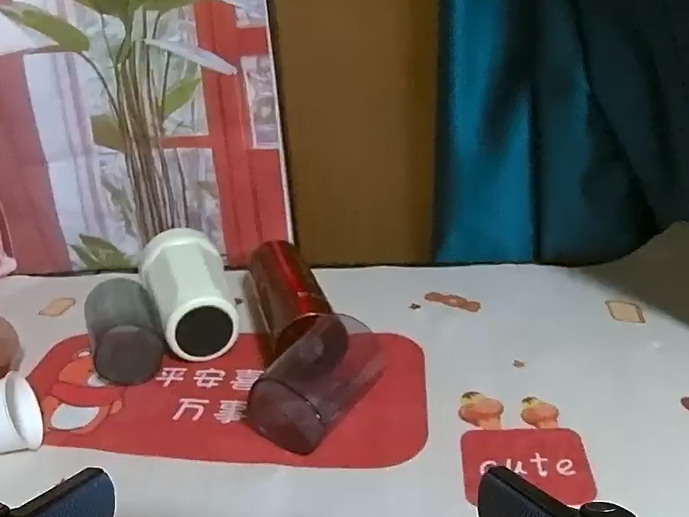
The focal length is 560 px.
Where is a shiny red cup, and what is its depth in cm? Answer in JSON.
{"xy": [289, 291], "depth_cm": 50.4}
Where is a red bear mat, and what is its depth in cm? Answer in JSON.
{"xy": [232, 408], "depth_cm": 44.7}
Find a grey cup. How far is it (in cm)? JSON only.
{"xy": [123, 329], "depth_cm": 45.5}
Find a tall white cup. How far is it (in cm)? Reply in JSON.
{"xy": [187, 295], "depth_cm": 47.5}
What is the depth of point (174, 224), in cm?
87.1
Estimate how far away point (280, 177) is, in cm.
83.8
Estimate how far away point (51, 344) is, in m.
0.56
